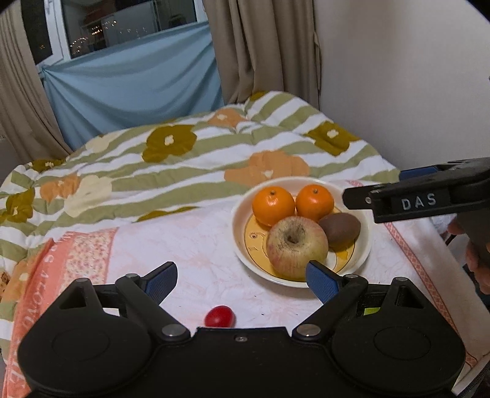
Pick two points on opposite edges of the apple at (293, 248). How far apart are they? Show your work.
Real span ≈ 7.3 cm
Edges: (273, 269), (318, 224)
Apparent span = √((318 − 273)² + (269 − 224)²) = 64 px
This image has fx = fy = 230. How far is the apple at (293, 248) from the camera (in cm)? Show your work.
Distance from the camera = focal length × real span ÷ apparent span = 230 × 7.3 ÷ 64 = 26.2 cm
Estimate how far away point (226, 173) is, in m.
0.76
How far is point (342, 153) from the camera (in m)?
0.77
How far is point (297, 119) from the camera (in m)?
0.99
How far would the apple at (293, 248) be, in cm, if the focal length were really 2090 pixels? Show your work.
Distance from the camera = focal length × real span ÷ apparent span = 2090 × 7.3 ÷ 64 = 238.4 cm
